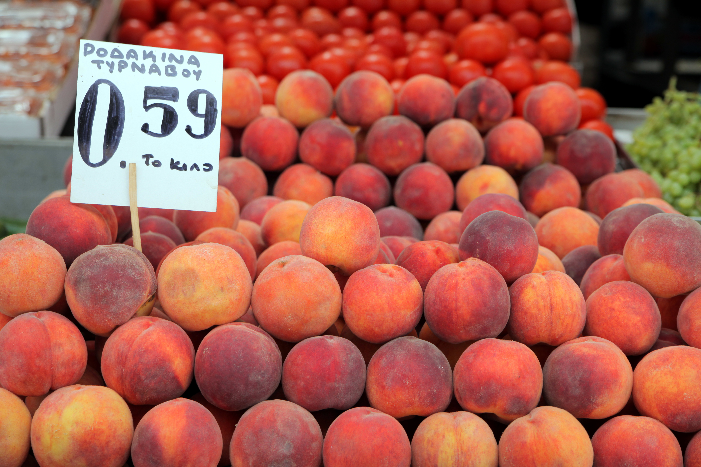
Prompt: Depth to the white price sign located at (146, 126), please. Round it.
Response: 61 cm

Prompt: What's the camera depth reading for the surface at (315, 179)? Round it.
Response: 85 cm

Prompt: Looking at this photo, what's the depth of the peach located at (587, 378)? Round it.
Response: 54 cm

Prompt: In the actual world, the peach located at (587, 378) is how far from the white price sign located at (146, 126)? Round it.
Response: 38 cm

